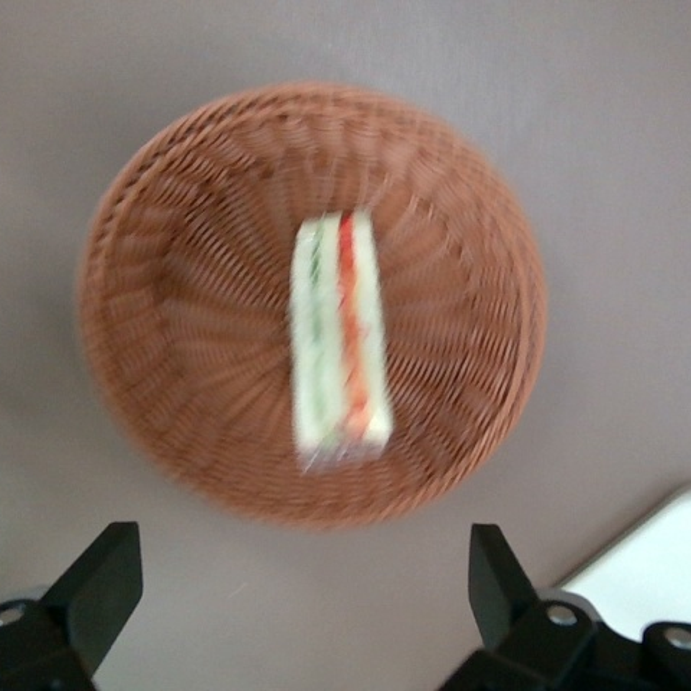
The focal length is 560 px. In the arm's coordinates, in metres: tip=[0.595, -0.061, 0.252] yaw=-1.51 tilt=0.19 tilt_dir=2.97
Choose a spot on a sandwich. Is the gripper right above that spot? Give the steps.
Sandwich: at (340, 347)
Going straight down, the gripper lands at: (339, 351)
Error right in the image ≈ 0.000 m
Error up in the image ≈ 0.002 m
Image right, in the arm's axes = (cos(yaw), sin(yaw)) = (cos(-1.51), sin(-1.51)) = (0.061, -0.998)
Image up, in the arm's axes = (-sin(yaw), cos(yaw)) = (0.998, 0.061)
Move = error right × image right + error up × image up = 0.000 × (0.061, -0.998) + 0.002 × (0.998, 0.061) = (0.002, 0.000) m
Goal = tip + move = (0.595, -0.061) + (0.002, 0.000) = (0.597, -0.061) m
Length of the move = √(0.002² + 0.000²) = 0.002 m
Lined up (within 0.02 m)? 0.002 < 0.02, so yes
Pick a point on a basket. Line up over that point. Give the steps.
Basket: at (174, 288)
Going straight down, the gripper lands at: (339, 351)
Error right in the image ≈ -0.119 m
Error up in the image ≈ 0.015 m
Image right, in the arm's axes = (cos(yaw), sin(yaw)) = (cos(-1.51), sin(-1.51)) = (0.061, -0.998)
Image up, in the arm's axes = (-sin(yaw), cos(yaw)) = (0.998, 0.061)
Move = error right × image right + error up × image up = -0.119 × (0.061, -0.998) + 0.015 × (0.998, 0.061) = (0.008, 0.120) m
Goal = tip + move = (0.595, -0.061) + (0.008, 0.120) = (0.603, 0.059) m
Length of the move = √(0.008² + 0.120²) = 0.120 m
Lined up before the move (within 0.02 m)? 0.120 ≥ 0.02, so no
